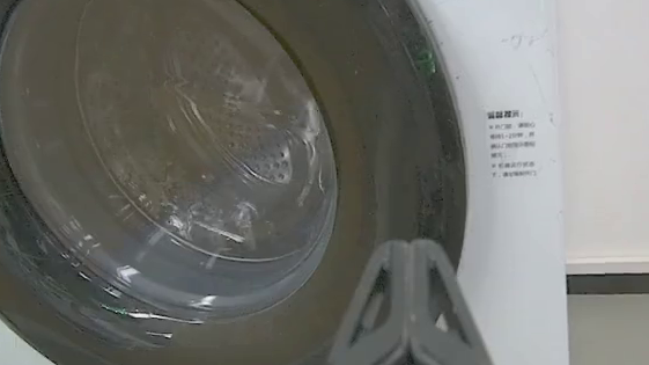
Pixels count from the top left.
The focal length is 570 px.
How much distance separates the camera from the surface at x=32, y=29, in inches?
18.8in.
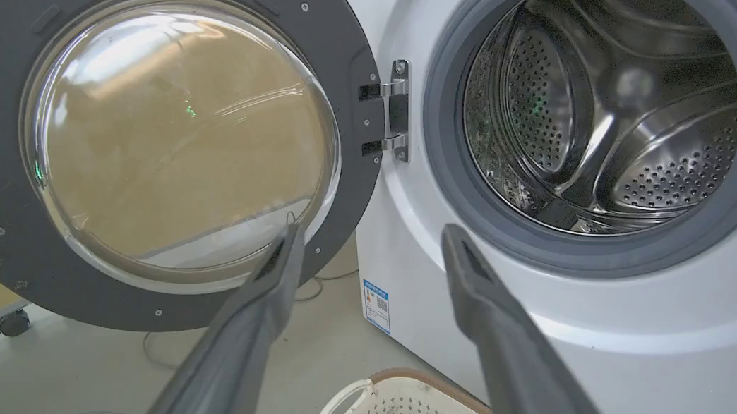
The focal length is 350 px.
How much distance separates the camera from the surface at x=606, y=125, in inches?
24.8in.
